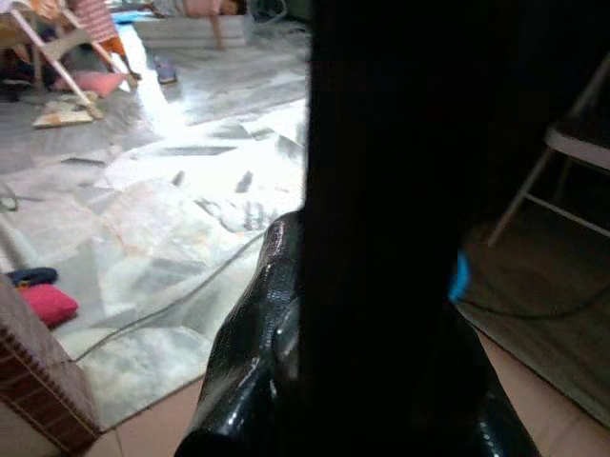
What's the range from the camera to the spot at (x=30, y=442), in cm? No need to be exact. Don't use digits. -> Seventy-four centimetres
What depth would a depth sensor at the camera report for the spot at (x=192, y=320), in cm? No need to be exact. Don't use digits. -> One hundred four centimetres
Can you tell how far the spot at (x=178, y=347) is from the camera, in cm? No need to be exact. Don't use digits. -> Ninety-eight centimetres
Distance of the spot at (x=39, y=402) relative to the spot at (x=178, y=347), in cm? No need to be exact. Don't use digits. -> Thirty-three centimetres
